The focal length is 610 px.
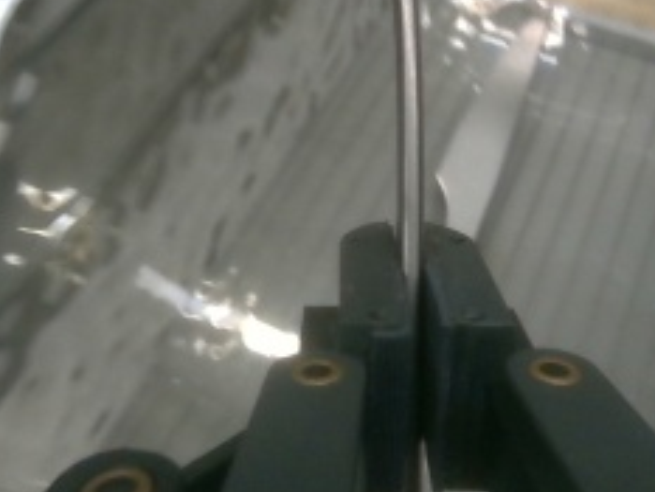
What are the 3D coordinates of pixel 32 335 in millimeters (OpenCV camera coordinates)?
(-95, 29, 201)

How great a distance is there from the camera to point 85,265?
212 mm

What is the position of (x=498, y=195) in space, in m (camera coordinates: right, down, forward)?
(0.062, -0.018, 0.218)

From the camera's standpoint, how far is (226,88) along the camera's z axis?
9.58 inches

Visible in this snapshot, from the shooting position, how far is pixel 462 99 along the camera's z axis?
0.780ft

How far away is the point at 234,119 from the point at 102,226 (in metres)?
0.06

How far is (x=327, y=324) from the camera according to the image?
3.38 inches

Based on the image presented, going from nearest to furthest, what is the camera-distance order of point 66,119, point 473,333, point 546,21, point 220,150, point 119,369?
point 473,333 → point 66,119 → point 119,369 → point 220,150 → point 546,21

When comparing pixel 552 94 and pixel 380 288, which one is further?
pixel 552 94

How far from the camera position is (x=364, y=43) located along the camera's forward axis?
251 mm

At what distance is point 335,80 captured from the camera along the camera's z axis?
9.52 inches

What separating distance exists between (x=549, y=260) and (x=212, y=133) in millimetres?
132

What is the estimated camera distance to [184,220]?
0.22 metres

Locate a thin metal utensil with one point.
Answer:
(409, 99)

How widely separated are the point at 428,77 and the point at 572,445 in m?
0.20

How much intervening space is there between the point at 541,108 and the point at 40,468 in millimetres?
213

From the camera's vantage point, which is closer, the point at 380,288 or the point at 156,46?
the point at 380,288

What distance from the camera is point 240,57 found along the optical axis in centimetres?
24.7
